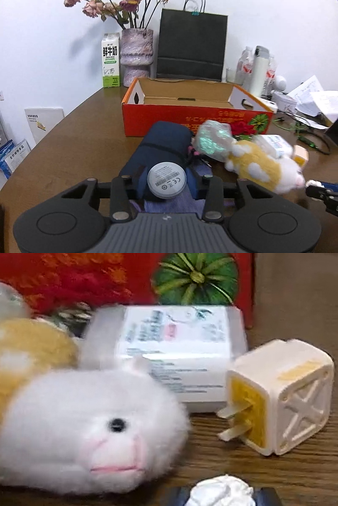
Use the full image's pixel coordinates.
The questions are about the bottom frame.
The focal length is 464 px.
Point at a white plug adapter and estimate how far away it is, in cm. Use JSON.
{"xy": [283, 398], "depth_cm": 19.5}
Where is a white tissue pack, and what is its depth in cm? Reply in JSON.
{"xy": [177, 345], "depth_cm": 22.2}
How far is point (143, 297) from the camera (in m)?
0.314
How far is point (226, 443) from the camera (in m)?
0.224
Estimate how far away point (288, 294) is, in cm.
37.5
